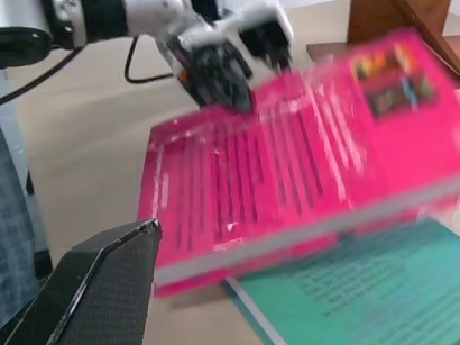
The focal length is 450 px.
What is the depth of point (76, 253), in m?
0.077
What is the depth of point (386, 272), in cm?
31.9
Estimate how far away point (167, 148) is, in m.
0.372
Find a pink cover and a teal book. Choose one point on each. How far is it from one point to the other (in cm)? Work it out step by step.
Pink cover: at (365, 128), depth ≈ 31.6 cm
Teal book: at (373, 319), depth ≈ 28.9 cm
Difference in the image plane ≈ 12.8 cm
Depth difference = 31.6 − 28.9 = 2.7 cm
Distance = √(difference in the image plane² + depth difference²) = √(12.8² + 2.7²) = 13.1 cm
